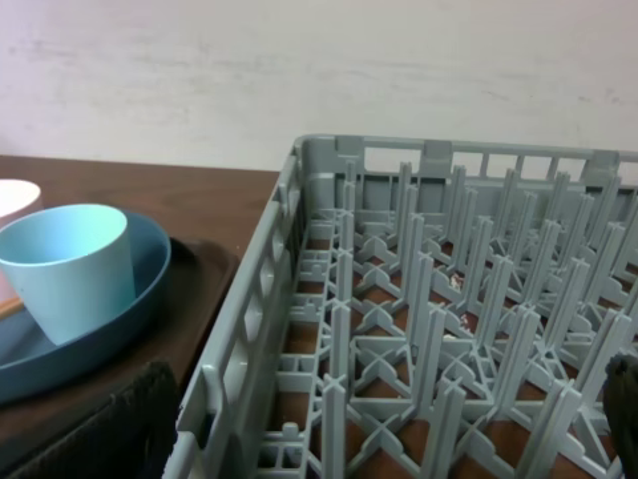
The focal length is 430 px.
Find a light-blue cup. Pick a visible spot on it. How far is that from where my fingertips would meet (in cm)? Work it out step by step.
Where the fingertips would meet: pixel (380, 396), depth: about 9.5 cm
Light-blue cup: pixel (80, 298), depth: about 27.6 cm
Ahead = object depth - fingertip depth = 27.6 - 9.5 = 18.1 cm
Right of the fingertips: about -19.4 cm
Down from the fingertips: about 0.5 cm
Straight-line distance = sqrt(ahead^2 + right^2 + down^2) = sqrt(18.1^2 + (-19.4)^2 + 0.5^2) = 26.5 cm
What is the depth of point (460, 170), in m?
0.324
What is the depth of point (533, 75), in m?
0.543
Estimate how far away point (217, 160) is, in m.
0.604
